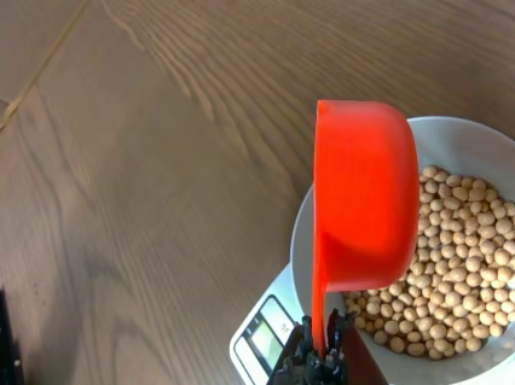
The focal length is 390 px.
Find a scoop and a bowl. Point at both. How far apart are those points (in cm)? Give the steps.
Scoop: at (366, 167), depth ≈ 10.4 cm
Bowl: at (459, 145), depth ≈ 18.4 cm
Offset across the image ≈ 5.8 cm
Depth offset = 18.4 − 10.4 = 8.0 cm
Straight-line distance = √(offset across the image² + depth offset²) = √(5.8² + 8.0²) = 9.9 cm
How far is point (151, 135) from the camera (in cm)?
45.8
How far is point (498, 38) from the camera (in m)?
0.267
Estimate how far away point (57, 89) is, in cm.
65.5
